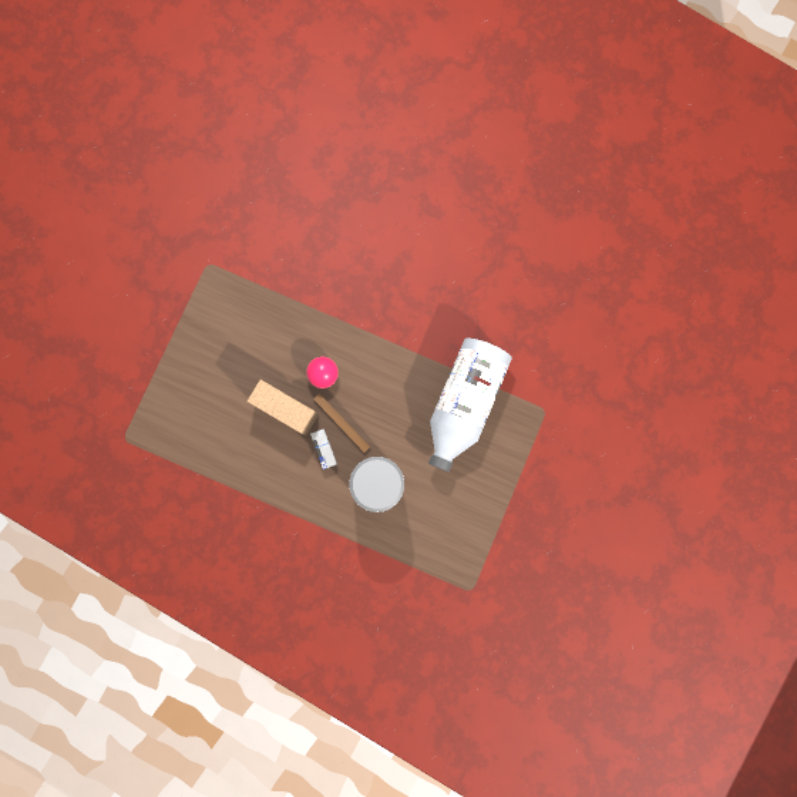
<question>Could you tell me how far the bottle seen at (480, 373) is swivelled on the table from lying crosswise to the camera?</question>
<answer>67°</answer>
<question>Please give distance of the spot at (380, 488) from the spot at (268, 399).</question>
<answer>19.3 centimeters</answer>
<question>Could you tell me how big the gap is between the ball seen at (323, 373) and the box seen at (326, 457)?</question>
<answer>5.5 centimeters</answer>
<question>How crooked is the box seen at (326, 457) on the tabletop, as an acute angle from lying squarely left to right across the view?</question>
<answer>69°</answer>
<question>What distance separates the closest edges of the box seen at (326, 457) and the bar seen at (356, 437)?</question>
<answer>1.8 centimeters</answer>
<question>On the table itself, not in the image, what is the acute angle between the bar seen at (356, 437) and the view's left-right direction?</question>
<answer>46°</answer>
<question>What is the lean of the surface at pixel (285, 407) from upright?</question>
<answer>90°</answer>
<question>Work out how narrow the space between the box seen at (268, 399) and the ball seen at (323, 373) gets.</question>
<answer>3.0 centimeters</answer>
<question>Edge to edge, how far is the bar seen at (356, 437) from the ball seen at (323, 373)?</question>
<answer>1.0 centimeters</answer>
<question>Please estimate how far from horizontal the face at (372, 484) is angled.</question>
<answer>0°</answer>
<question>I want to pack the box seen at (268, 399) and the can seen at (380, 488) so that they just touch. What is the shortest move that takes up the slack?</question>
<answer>8.3 centimeters</answer>
